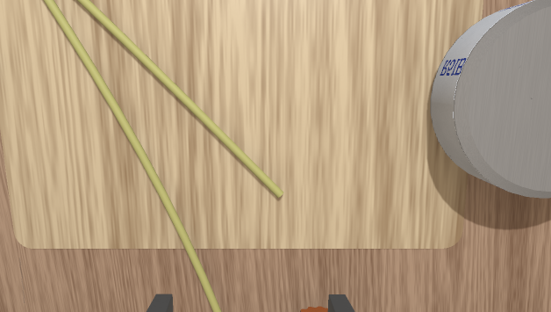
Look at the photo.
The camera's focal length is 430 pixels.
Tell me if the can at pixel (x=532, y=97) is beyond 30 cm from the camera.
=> No
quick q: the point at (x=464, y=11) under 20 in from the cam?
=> Yes
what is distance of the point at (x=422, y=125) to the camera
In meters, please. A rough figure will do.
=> Approximately 0.22 m.
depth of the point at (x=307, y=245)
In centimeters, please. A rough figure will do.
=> 23 cm.
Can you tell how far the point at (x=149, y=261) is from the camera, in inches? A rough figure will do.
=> I'd say 9 in.
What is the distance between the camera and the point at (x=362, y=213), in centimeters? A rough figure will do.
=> Somewhere near 23 cm.
